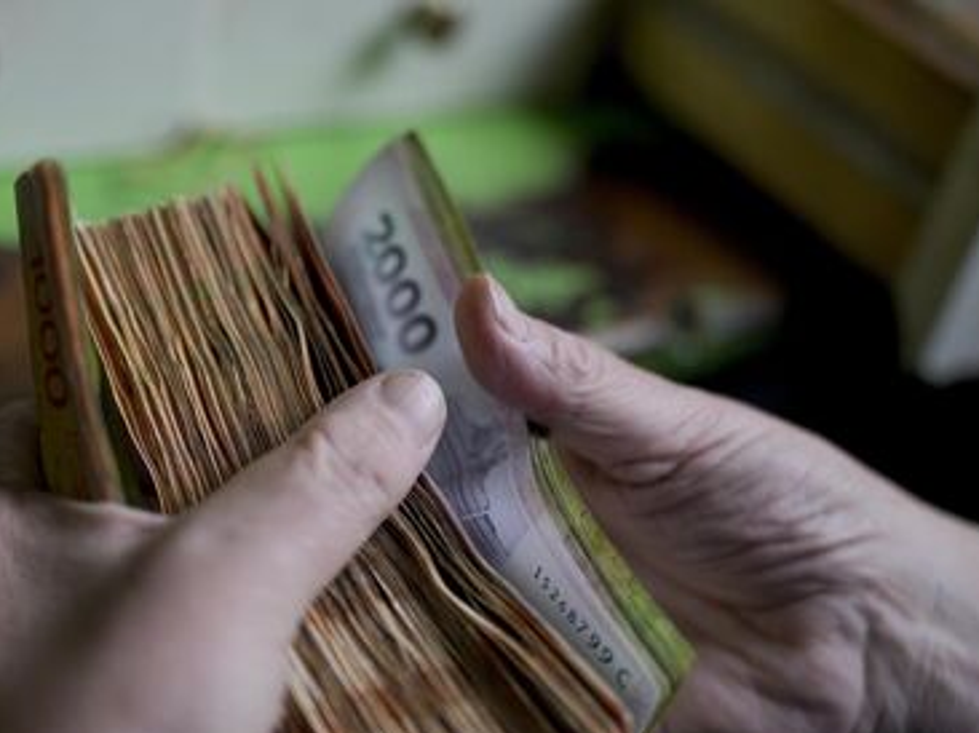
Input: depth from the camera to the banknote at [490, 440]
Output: 0.381 metres from the camera.
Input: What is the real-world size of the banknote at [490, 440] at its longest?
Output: 0.133 metres end to end.
